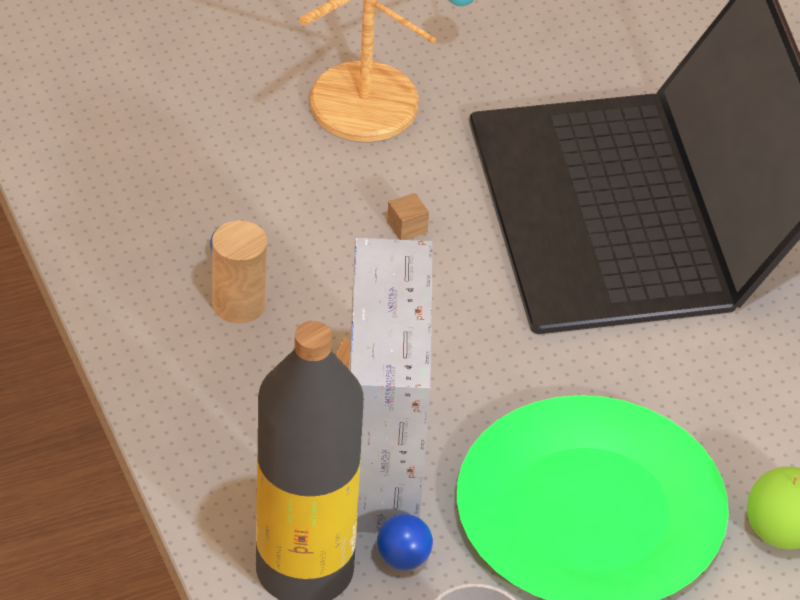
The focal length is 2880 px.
delta depth the block at (408, 217) vs the bottle at (308, 471) in meters? Answer: About 0.42 m further away.
The ball at (404, 542) is how far from the camera in meters? Answer: I'd say 2.54 m.
Work out how far the laptop at (655, 184) is from the camera's viewpoint. Measure in meters. Answer: Estimated at 2.90 m.
Has the spot at (69, 94) got more than 2 m of space between it and the camera? True or false? Answer: true
From the camera, how far is the spot at (402, 412) in meters? Answer: Around 2.48 m.
quick q: the spot at (538, 161) farther from cam than the spot at (331, 495)? True or false? Answer: true
Estimate how far from the lens the spot at (595, 18) is. Measure in meters. Answer: It's 3.09 m away.
